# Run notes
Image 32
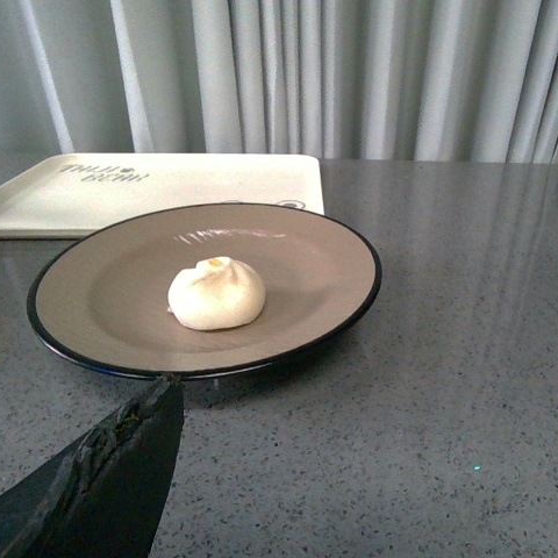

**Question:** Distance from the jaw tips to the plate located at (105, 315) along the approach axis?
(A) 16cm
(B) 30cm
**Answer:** A

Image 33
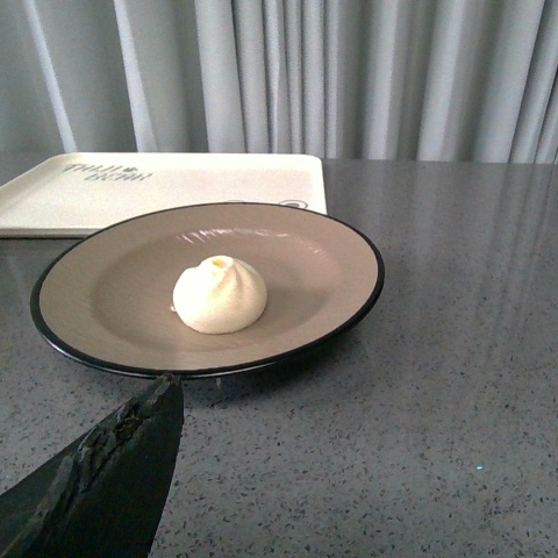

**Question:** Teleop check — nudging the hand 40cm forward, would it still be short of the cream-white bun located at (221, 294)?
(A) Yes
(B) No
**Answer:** B

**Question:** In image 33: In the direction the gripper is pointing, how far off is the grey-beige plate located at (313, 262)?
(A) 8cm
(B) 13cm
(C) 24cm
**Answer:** C

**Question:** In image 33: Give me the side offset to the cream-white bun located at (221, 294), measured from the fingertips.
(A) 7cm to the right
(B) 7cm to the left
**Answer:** B

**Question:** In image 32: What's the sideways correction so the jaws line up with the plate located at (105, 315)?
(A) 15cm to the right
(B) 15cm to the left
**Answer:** B

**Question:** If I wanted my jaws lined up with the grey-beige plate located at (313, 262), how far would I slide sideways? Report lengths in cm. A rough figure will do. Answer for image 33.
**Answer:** 2cm to the left

